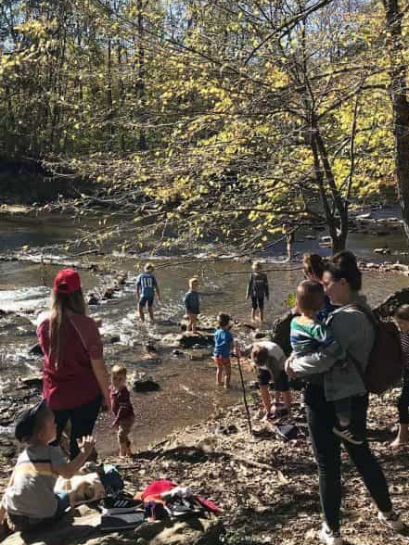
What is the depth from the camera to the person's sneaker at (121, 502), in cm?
372.5
